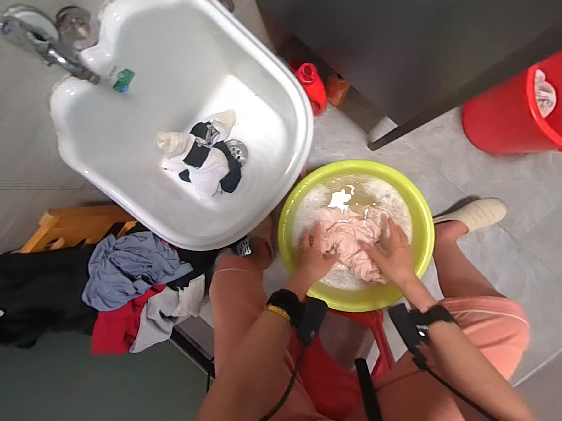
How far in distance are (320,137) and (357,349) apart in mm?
829

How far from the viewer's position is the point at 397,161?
857mm

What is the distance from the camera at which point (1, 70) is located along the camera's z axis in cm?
30.6

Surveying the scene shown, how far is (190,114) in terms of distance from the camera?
63.4cm

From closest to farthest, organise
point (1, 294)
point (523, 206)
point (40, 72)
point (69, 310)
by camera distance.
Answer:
point (40, 72)
point (1, 294)
point (69, 310)
point (523, 206)

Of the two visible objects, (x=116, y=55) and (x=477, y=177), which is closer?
(x=116, y=55)

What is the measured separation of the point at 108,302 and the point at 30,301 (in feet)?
0.486

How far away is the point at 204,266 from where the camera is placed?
2.240 feet

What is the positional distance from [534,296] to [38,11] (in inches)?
54.96

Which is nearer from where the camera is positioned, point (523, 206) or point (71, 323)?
point (71, 323)

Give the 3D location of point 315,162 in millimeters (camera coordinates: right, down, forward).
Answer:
(129, -177, 890)

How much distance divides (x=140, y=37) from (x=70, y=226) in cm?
41.9

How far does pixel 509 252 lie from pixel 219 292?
0.984 m

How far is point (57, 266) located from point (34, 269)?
0.045 metres

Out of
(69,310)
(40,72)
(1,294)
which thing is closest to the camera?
(40,72)

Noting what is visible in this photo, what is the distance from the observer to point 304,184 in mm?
563

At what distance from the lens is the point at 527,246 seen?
2.700 ft

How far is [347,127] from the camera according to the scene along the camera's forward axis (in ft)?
2.812

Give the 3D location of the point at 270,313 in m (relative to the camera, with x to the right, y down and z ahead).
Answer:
(-0.017, 0.169, 0.392)

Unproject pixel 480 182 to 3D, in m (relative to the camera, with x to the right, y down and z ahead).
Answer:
(0.688, -0.098, 0.829)

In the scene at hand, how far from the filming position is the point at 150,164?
62.3cm

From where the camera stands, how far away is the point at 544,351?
824mm

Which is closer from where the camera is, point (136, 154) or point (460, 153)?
point (136, 154)
